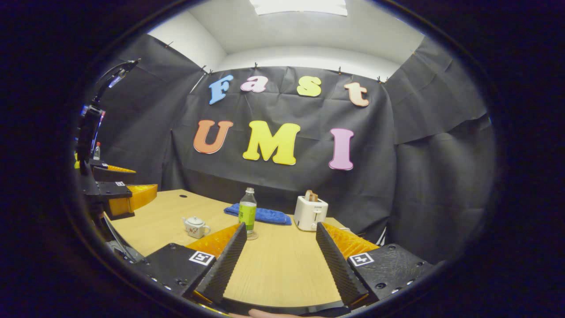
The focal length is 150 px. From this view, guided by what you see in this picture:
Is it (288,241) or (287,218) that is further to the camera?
(287,218)

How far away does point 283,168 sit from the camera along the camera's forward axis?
0.90 metres

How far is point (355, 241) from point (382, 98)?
131.1cm

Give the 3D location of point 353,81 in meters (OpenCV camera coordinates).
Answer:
(0.632, -0.842, 0.974)

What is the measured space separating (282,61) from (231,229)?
163.1 centimetres

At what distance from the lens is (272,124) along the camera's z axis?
0.97 m

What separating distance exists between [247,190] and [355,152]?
0.71 metres

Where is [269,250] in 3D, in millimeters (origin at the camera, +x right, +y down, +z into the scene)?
(-52, 339, 390)

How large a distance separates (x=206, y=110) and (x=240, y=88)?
0.38 meters

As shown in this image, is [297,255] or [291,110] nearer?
[297,255]

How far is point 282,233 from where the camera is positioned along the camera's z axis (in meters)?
0.55

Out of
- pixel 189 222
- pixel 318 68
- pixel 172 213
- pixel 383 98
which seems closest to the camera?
pixel 189 222

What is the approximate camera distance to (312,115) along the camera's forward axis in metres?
0.96

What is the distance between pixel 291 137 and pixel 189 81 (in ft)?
4.46

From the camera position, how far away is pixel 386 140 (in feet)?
2.60

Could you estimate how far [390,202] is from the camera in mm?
719

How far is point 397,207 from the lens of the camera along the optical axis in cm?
64.3

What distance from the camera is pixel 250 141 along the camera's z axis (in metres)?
0.96

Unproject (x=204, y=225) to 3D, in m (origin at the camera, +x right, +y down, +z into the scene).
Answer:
(-0.269, 0.239, 0.377)

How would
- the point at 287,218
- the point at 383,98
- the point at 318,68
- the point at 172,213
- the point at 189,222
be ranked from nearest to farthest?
the point at 189,222 < the point at 172,213 < the point at 287,218 < the point at 383,98 < the point at 318,68

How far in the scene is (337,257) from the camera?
0.08m

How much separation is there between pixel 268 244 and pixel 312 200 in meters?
0.35
